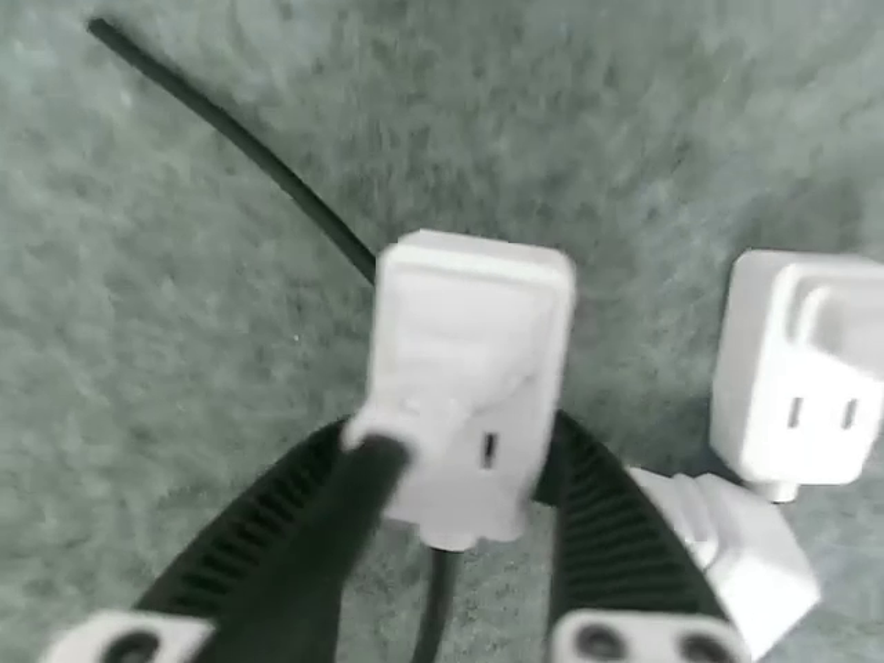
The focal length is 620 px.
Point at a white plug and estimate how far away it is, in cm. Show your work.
Pixel: (799, 372)
Endpoints: (791, 499), (806, 253)
Size in the image = √((806 − 791)² + (499 − 253)²) = 246 px
True size ≈ 5.5 cm
Depth = focal length × true size ÷ size in the image = 620 × 5.5 ÷ 246 = 13.9 cm
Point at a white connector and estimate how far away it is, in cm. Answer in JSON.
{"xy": [474, 311], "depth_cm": 10.8}
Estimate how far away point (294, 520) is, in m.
0.094
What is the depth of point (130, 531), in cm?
14.9
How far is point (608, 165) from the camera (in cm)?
13.9
